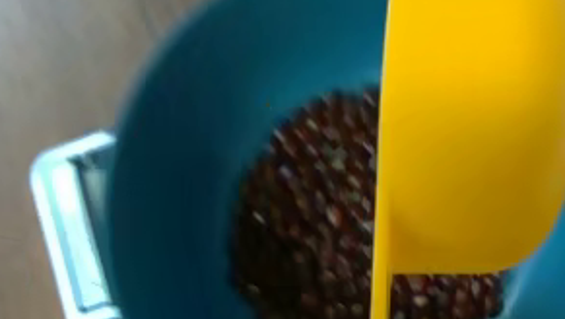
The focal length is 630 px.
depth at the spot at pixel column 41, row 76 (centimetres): 33.1
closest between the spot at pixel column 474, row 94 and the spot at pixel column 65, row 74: spot at pixel column 474, row 94
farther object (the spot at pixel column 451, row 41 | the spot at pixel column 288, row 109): spot at pixel column 288, row 109
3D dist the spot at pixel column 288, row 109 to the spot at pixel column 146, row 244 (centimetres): 8.2
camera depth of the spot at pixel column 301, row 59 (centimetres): 25.3
